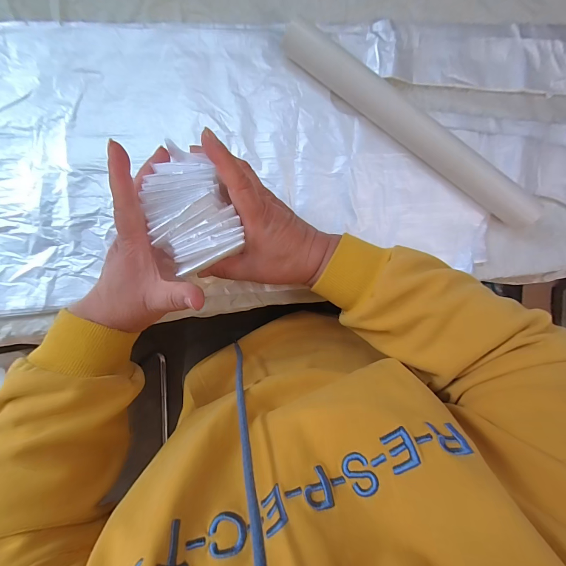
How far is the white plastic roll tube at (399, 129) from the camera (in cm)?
36.0
